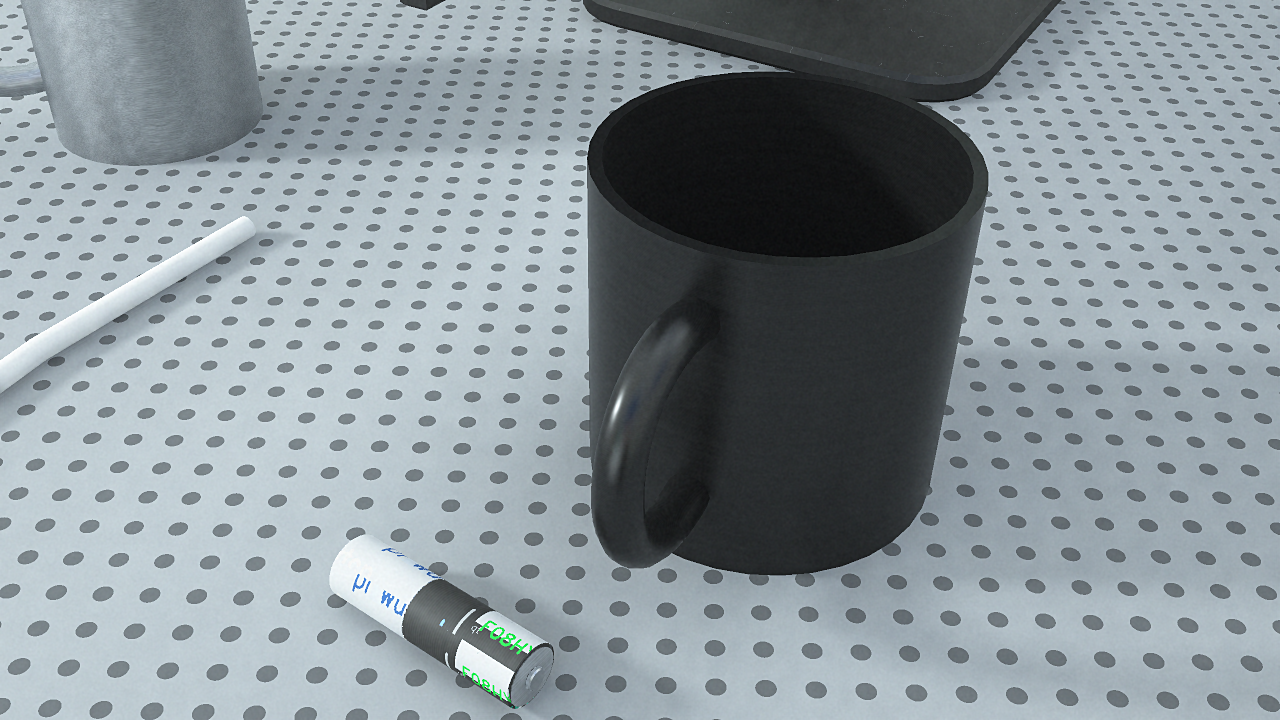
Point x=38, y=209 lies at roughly 0.412 meters from the camera.
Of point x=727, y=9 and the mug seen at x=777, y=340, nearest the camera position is the mug seen at x=777, y=340.
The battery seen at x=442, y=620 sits 0.265 meters from the camera.
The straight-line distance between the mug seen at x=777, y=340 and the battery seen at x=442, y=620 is 0.086 meters.
